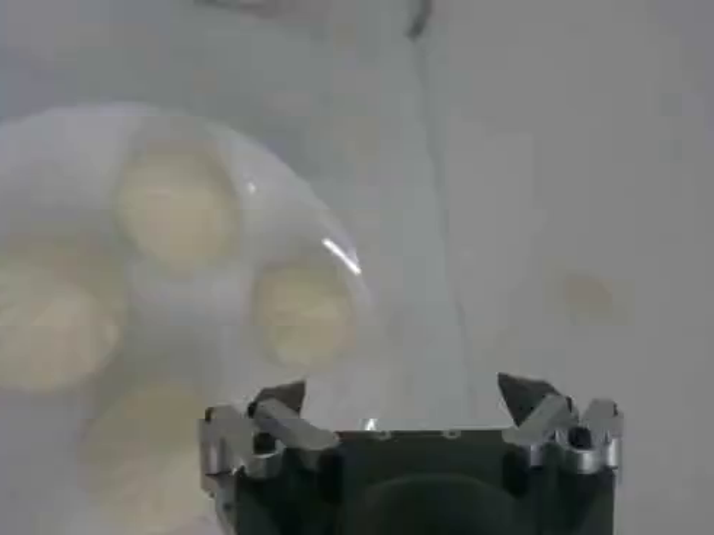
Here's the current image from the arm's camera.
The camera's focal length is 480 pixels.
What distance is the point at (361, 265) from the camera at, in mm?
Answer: 436 mm from the camera.
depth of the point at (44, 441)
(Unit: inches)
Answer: 9.8 in or so.
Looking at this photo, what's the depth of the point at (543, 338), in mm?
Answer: About 455 mm.
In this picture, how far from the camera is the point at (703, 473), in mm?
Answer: Maybe 349 mm.
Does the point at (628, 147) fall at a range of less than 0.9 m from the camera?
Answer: Yes
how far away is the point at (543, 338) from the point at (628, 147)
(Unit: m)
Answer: Around 0.191 m.
